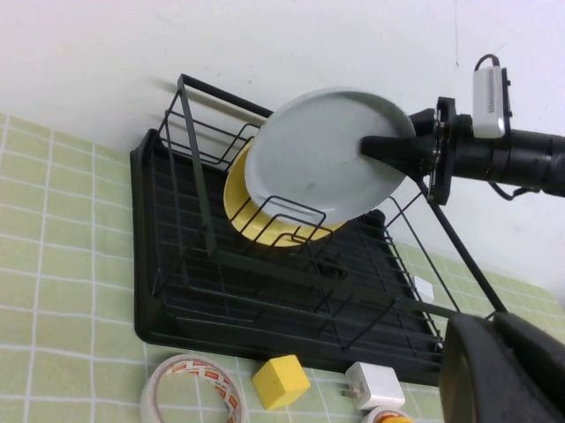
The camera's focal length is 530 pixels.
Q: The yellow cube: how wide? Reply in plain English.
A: The real width of the yellow cube is roughly 5.0 cm.
